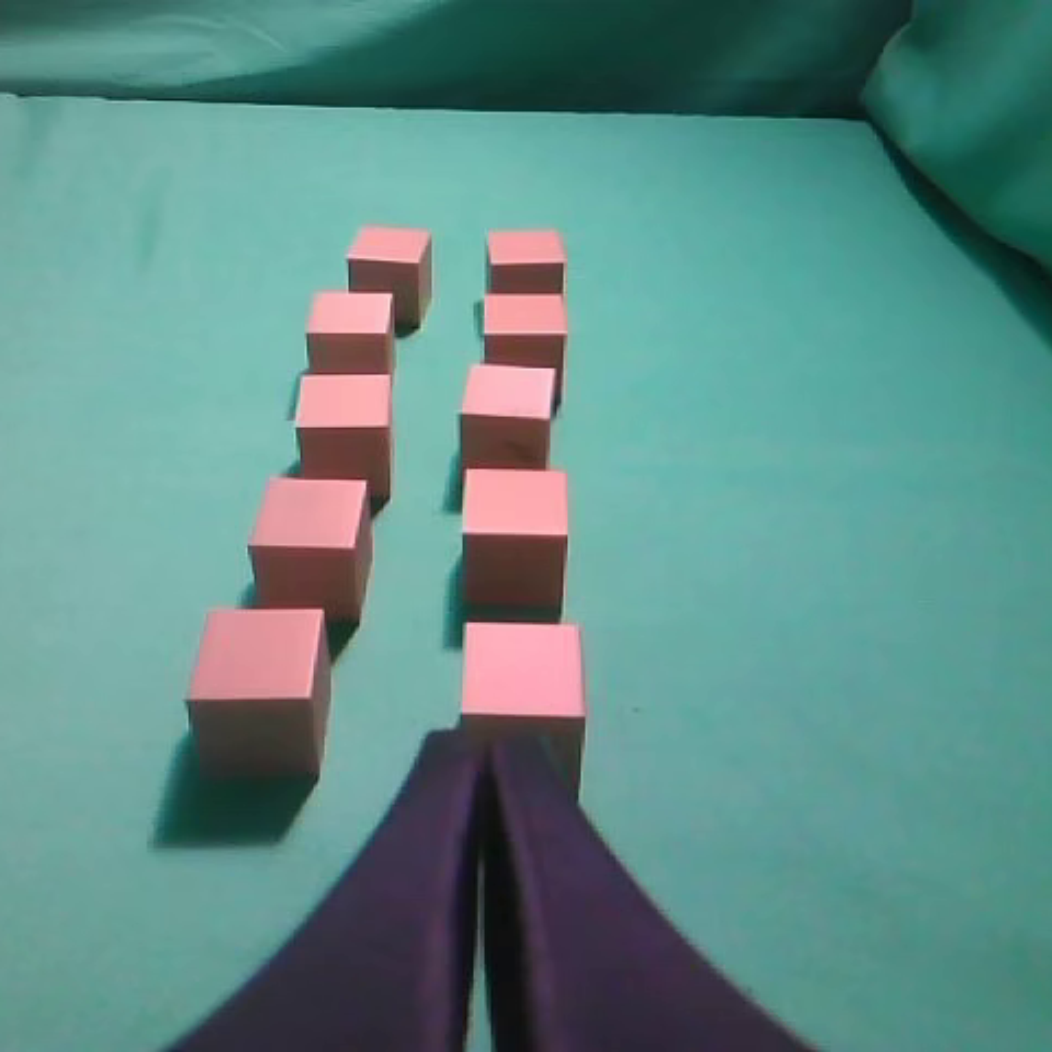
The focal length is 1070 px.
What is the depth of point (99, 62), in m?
0.69
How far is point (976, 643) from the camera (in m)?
0.32
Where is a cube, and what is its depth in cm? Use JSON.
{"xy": [257, 691], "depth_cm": 25.1}
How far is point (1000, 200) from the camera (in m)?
0.52
